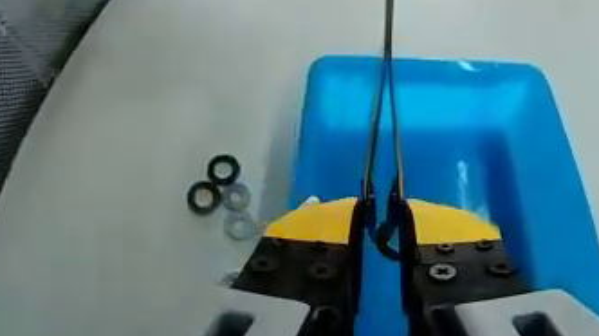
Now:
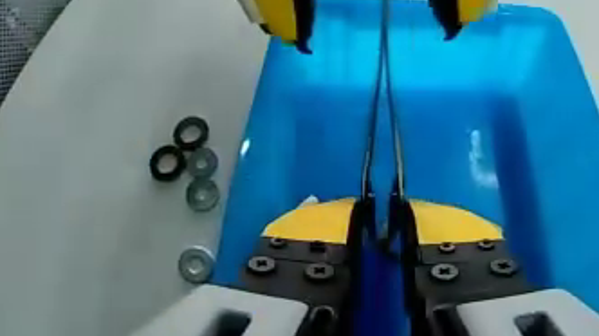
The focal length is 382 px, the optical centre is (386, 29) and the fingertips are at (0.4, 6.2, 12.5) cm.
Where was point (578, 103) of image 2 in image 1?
[555, 147]
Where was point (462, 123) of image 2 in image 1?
[456, 156]
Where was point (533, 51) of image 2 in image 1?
[516, 98]
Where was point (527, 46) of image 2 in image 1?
[512, 94]
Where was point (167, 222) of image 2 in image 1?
[205, 252]
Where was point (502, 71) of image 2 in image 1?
[491, 113]
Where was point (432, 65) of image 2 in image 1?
[429, 108]
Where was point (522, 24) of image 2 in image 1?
[509, 77]
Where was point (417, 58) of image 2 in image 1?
[416, 101]
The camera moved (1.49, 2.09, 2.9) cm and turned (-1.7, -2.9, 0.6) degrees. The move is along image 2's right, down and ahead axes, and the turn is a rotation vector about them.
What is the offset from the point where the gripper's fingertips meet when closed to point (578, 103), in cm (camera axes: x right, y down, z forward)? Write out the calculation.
Match in image 1: (555, 147)
Lens distortion: too large to triangulate
Estimated depth ≈ 13.2 cm
Right of the camera ≈ 7.4 cm
Down from the camera ≈ 2.9 cm
From the fingertips = (right, down, depth) - fingertips = (7.4, 2.9, 13.2) - (0.4, 6.2, 12.5) = (7.0, -3.3, 0.7) cm
Is that point where the fingertips would close? no
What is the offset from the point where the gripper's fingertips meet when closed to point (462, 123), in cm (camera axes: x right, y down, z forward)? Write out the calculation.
Match in image 1: (456, 156)
Lens distortion: too large to triangulate
Estimated depth ≈ 17.5 cm
Right of the camera ≈ 3.6 cm
Down from the camera ≈ 4.5 cm
From the fingertips = (right, down, depth) - fingertips = (3.6, 4.5, 17.5) - (0.4, 6.2, 12.5) = (3.2, -1.7, 5.0) cm
Is that point where the fingertips would close? no
